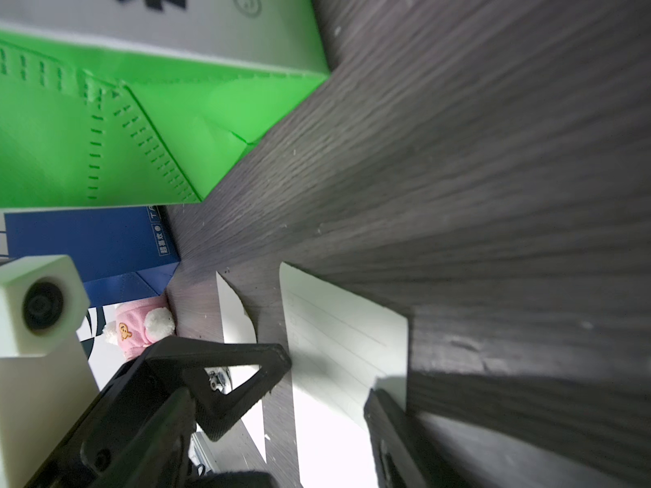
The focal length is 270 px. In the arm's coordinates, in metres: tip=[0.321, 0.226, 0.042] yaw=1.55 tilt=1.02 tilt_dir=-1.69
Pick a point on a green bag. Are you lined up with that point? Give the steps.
Green bag: pixel (51, 120)
Going straight down, the gripper lands at: (348, 369)
Offset right in the picture ~ -0.065 m
Offset up in the picture ~ 0.085 m
Picture right, in the arm's axes = (cos(yaw), sin(yaw)) = (cos(1.55), sin(1.55)) = (0.021, 1.000)
Picture up, in the arm's axes = (-sin(yaw), cos(yaw)) = (-1.000, 0.021)
Move = offset right * picture right + offset up * picture up = -0.065 * (0.021, 1.000) + 0.085 * (-1.000, 0.021) = (-0.086, -0.063) m
Goal = tip + move = (0.321, 0.226) + (-0.086, -0.063) = (0.235, 0.163) m
Length of the move = sqrt((-0.086)**2 + (-0.063)**2) = 0.107 m
Lined up (within 0.02 m)? 0.107 >= 0.02, so no
